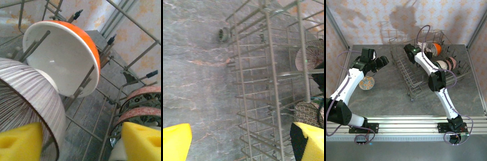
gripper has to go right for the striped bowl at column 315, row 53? yes
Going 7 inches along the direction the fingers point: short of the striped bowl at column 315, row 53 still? yes
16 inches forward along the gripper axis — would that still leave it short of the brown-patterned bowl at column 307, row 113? no
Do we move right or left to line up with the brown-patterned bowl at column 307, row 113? With the gripper as reference, the brown-patterned bowl at column 307, row 113 sits to the right.
